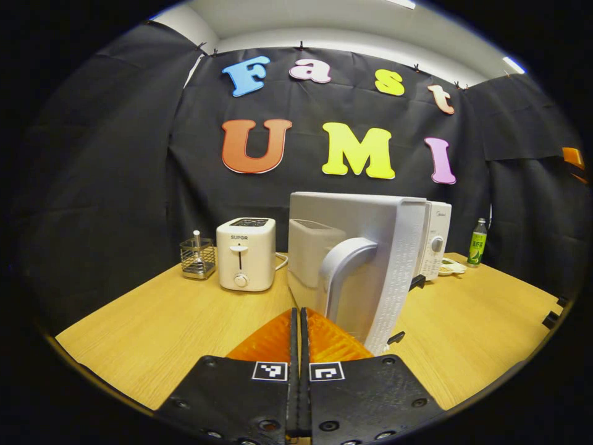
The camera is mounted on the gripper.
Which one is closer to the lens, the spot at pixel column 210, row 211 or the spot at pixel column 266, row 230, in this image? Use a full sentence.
Of the spot at pixel column 266, row 230 and the spot at pixel column 210, row 211, the one nearer the lens is the spot at pixel column 266, row 230.
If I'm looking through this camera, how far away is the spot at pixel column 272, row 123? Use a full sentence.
The camera's distance to the spot at pixel column 272, row 123 comes out to 81.7 centimeters.
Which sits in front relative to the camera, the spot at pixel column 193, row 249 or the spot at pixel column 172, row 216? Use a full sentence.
Looking at the spot at pixel column 193, row 249 and the spot at pixel column 172, row 216, what sits nearer the lens is the spot at pixel column 193, row 249.
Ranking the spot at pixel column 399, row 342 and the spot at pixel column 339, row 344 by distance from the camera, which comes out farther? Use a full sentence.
Between the spot at pixel column 399, row 342 and the spot at pixel column 339, row 344, the one lying at greater depth is the spot at pixel column 399, row 342.
